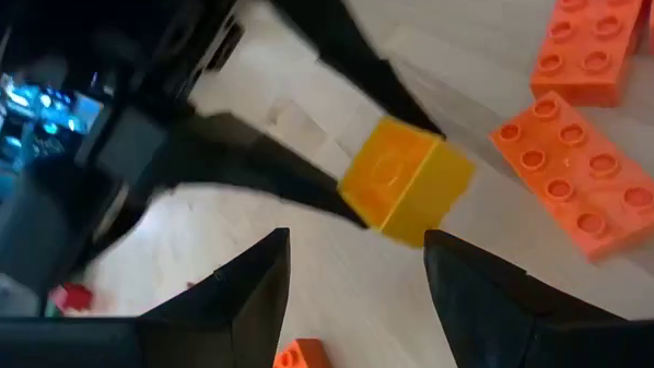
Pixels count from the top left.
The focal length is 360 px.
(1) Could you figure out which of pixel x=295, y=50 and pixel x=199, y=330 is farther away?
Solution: pixel x=295, y=50
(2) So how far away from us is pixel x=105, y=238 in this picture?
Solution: 13.9 cm
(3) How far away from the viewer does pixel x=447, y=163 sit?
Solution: 10.0 cm
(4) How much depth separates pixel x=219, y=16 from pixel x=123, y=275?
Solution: 30.2 cm
